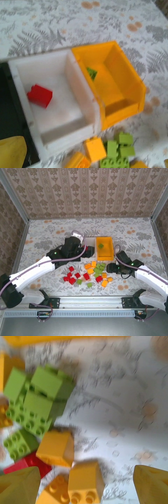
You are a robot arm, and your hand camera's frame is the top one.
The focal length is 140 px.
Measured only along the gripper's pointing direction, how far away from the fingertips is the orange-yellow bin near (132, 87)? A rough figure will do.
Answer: The orange-yellow bin near (132, 87): 24 cm.
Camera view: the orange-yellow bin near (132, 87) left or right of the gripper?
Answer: Right, no doubt.
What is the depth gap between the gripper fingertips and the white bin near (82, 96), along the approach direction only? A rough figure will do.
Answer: That'd be 19 cm.
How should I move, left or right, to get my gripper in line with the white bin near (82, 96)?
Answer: I'm going with left.
